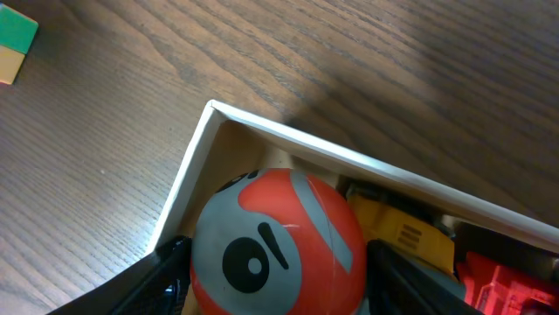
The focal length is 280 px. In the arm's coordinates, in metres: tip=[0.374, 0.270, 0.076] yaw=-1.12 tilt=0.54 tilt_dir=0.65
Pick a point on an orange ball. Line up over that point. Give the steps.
Orange ball: pixel (278, 261)
Spot straight below the gripper: (276, 260)
Error right in the image ≈ 0.002 m
Error up in the image ≈ 0.005 m
Image right, in the arm's axes = (cos(yaw), sin(yaw)) = (cos(-1.12), sin(-1.12)) = (0.436, -0.900)
Image up, in the arm's axes = (-sin(yaw), cos(yaw)) = (0.900, 0.436)
Move = error right × image right + error up × image up = 0.002 × (0.436, -0.900) + 0.005 × (0.900, 0.436) = (0.005, 0.000) m
Goal = tip + move = (0.374, 0.270) + (0.005, 0.000) = (0.379, 0.270) m
Length of the move = √(0.005² + 0.000²) = 0.005 m
Already lined up (within 0.02 m)? 0.005 < 0.02, so yes
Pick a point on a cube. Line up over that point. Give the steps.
Cube: pixel (18, 26)
Spot straight below the gripper: (276, 260)
Error right in the image ≈ -0.187 m
Error up in the image ≈ 0.130 m
Image right, in the arm's axes = (cos(yaw), sin(yaw)) = (cos(-1.12), sin(-1.12)) = (0.436, -0.900)
Image up, in the arm's axes = (-sin(yaw), cos(yaw)) = (0.900, 0.436)
Move = error right × image right + error up × image up = -0.187 × (0.436, -0.900) + 0.130 × (0.900, 0.436) = (0.035, 0.225) m
Goal = tip + move = (0.374, 0.270) + (0.035, 0.225) = (0.409, 0.495) m
Length of the move = √(0.035² + 0.225²) = 0.228 m
Already lined up (within 0.02 m)? 0.228 ≥ 0.02, so no
